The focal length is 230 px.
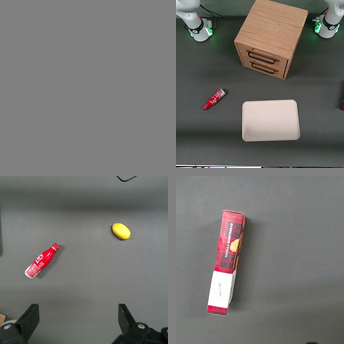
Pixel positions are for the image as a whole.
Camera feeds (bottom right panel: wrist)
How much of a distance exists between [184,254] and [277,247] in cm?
22.7

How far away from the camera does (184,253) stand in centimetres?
56.1

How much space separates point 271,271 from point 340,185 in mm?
256

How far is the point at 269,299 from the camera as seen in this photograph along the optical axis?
577 millimetres

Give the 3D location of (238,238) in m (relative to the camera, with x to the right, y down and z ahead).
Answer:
(-0.042, -0.043, 0.460)

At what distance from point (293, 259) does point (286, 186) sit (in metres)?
0.173

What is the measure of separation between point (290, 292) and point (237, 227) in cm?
22.1

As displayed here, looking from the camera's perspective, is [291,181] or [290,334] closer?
[291,181]

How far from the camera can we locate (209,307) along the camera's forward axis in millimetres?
474

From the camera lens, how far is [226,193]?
1.795ft

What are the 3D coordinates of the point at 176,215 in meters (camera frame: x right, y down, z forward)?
(-0.198, -0.104, 0.550)

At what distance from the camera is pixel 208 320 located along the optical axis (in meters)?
0.581

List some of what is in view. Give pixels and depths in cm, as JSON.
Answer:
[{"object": "box", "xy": [226, 262], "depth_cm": 46.3}]

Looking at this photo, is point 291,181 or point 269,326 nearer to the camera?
point 291,181

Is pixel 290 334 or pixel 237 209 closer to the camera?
pixel 237 209

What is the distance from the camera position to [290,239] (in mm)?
562

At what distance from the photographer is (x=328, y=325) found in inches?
23.11

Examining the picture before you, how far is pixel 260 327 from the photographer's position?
585 millimetres
